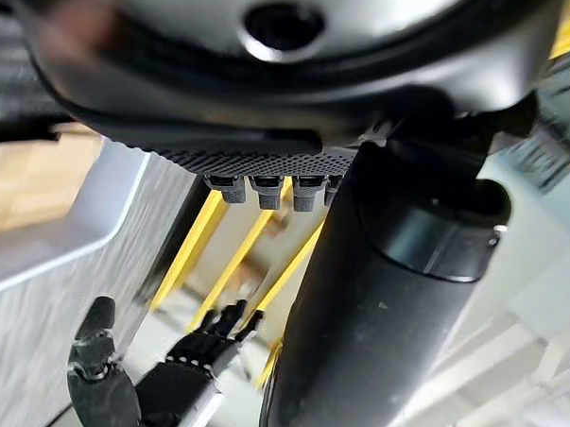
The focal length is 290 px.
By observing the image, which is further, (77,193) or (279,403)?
(77,193)

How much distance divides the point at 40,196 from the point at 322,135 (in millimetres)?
593

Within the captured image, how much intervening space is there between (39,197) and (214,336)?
0.39m

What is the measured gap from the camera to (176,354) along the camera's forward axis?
33.0 centimetres

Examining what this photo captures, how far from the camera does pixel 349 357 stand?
7.5cm

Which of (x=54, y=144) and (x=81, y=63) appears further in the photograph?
(x=54, y=144)

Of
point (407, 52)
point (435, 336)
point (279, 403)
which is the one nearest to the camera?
point (407, 52)

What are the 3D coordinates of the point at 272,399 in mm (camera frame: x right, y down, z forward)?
(-4, 68, 102)

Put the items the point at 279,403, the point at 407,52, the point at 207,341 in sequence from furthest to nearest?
the point at 207,341 → the point at 279,403 → the point at 407,52

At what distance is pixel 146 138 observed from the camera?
67mm

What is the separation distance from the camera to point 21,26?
0.05m

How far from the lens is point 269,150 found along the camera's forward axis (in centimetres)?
7.1

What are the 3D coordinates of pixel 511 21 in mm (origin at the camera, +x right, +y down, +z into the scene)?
(31, -26, 39)

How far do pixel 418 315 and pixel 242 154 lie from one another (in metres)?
0.06

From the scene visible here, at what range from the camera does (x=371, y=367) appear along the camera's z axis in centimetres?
7.5

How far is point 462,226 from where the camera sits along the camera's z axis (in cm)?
5.4

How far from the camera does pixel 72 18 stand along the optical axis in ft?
0.15

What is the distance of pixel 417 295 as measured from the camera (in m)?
0.06

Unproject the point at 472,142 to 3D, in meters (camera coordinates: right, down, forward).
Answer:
(0.035, -0.013, 0.053)

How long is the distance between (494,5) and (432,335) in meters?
0.07

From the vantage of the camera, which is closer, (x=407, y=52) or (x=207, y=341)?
(x=407, y=52)

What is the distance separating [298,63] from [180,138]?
0.03m

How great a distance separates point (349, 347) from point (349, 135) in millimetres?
53
